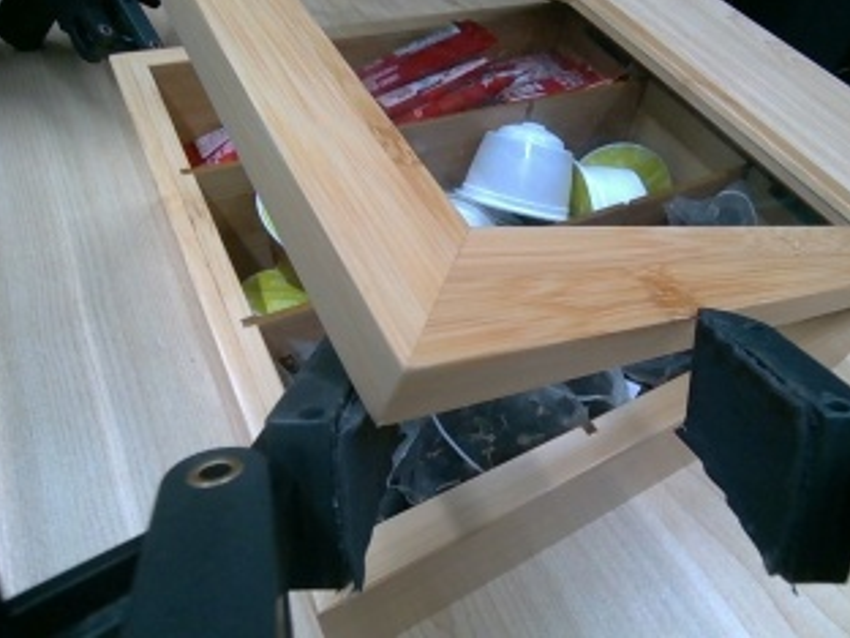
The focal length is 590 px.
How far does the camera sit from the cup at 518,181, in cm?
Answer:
23.3 cm.
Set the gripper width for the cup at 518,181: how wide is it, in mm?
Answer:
40 mm.
